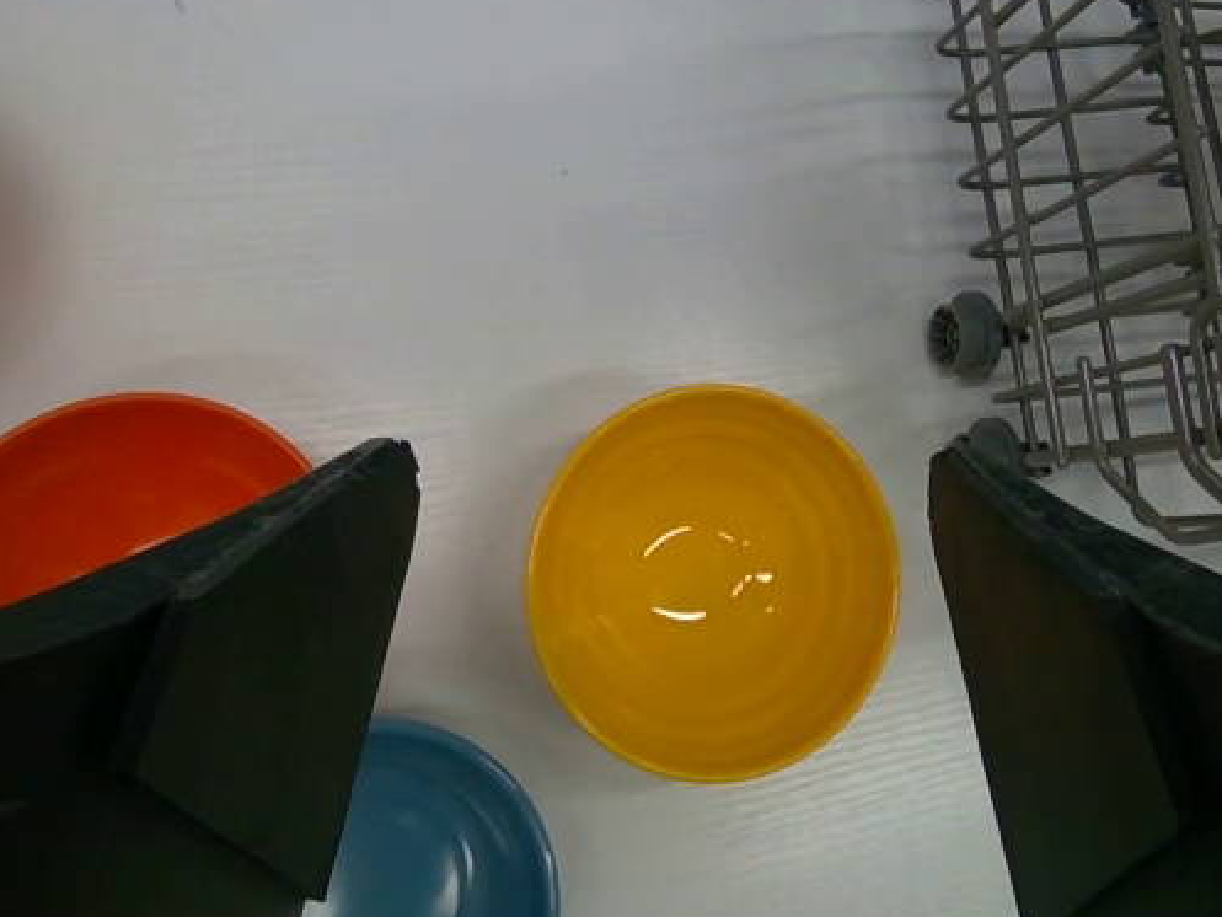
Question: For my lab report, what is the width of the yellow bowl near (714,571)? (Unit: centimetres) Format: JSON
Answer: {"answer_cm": 12}

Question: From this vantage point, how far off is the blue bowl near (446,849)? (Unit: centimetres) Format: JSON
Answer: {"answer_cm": 31}

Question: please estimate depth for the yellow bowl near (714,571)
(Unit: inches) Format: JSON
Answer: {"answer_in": 13}

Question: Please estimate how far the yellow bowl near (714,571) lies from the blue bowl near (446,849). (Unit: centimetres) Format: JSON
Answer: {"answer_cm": 12}

